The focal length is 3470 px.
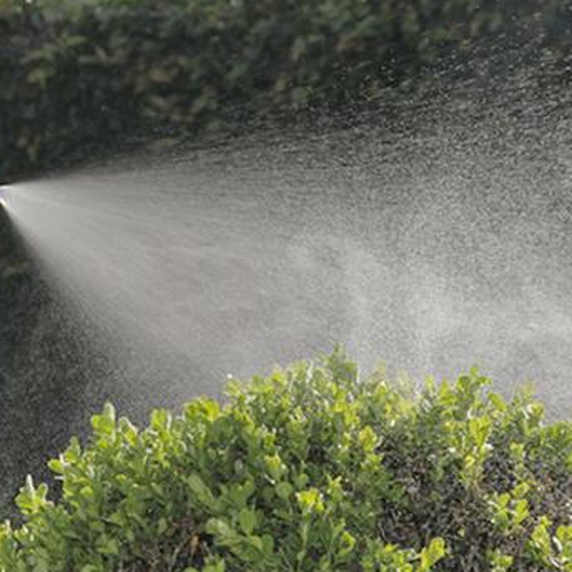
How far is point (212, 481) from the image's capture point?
5418 mm

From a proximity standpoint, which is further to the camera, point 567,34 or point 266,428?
point 567,34

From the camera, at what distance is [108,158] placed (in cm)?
1162

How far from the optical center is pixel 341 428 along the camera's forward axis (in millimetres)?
5515

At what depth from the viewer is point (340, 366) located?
6025mm

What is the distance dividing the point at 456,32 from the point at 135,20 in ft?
4.65

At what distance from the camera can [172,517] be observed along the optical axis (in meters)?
5.39

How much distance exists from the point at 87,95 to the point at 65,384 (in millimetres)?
973

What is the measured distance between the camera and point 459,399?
5.88 m

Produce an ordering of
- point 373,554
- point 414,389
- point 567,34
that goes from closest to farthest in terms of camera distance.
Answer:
point 373,554 → point 414,389 → point 567,34

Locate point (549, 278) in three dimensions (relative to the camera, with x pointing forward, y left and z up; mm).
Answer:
(10401, -790, 23)

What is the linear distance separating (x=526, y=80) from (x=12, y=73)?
215cm

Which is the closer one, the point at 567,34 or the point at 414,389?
the point at 414,389

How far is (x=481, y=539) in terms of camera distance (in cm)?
546

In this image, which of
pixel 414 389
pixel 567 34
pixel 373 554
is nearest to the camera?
pixel 373 554

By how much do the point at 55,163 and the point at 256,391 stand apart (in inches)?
237

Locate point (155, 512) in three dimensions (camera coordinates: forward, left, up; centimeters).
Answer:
(541, 20, -35)

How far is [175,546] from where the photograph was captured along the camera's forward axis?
17.8 feet

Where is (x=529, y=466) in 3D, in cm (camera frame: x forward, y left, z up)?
(581, -41, -30)

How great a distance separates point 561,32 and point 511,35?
0.19m

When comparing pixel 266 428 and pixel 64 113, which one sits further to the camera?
pixel 64 113

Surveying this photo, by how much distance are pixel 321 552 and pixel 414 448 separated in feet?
1.17

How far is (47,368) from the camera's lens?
1157 cm
